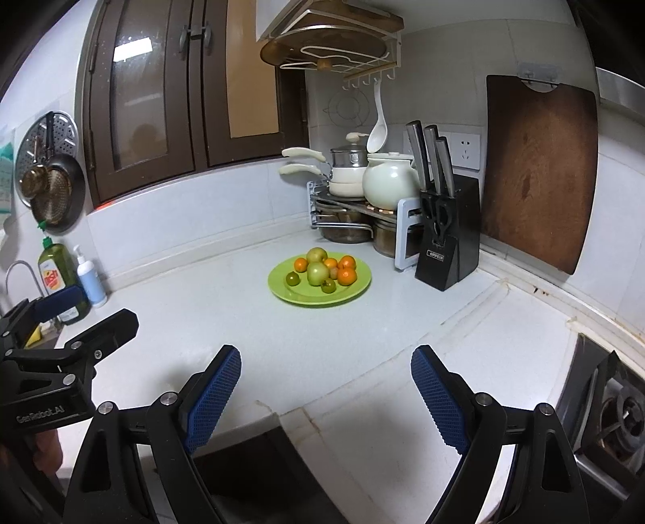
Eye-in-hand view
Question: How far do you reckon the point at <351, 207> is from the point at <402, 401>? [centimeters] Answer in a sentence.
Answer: The segment joining the point at <351, 207> and the point at <402, 401> has a length of 47.6 centimeters.

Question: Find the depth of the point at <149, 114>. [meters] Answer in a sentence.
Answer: Looking through the camera, the point at <149, 114> is about 0.481 meters away.

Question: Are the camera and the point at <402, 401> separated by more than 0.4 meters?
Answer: no

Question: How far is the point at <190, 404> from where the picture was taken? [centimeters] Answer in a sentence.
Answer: The point at <190, 404> is at a depth of 6.6 centimeters.

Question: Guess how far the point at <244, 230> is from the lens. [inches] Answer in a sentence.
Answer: The point at <244, 230> appears at a camera distance of 29.1 inches.

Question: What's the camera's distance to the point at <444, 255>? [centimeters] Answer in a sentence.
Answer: From the viewpoint of this photo, the point at <444, 255> is 45.7 centimeters away.

